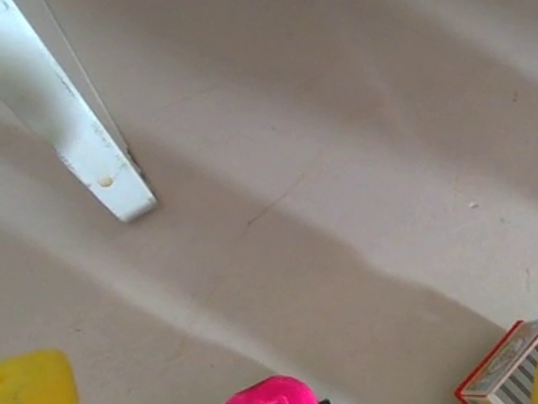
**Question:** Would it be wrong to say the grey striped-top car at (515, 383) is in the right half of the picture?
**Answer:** no

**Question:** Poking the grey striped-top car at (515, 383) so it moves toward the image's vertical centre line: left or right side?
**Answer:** right

